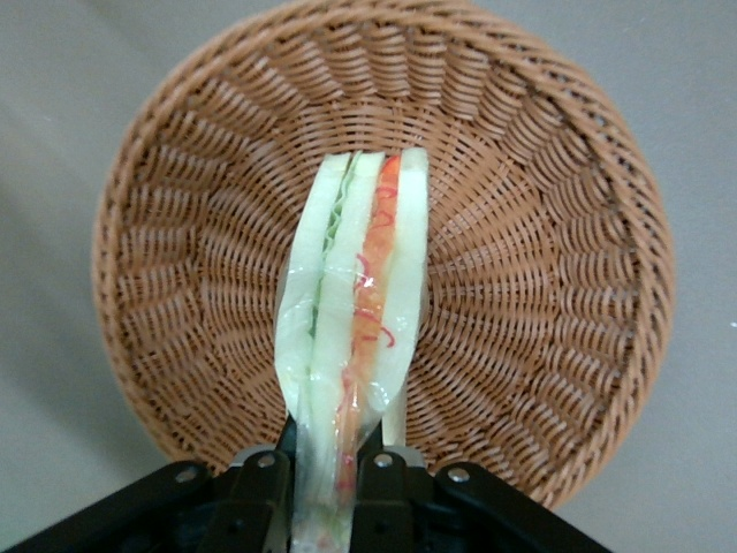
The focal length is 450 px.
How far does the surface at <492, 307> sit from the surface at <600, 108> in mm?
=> 114 millimeters.
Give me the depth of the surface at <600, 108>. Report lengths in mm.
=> 191 millimeters.
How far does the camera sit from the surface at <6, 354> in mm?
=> 325 millimeters.
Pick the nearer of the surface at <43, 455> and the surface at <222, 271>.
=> The surface at <222, 271>.
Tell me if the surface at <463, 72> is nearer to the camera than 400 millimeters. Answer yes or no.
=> Yes.
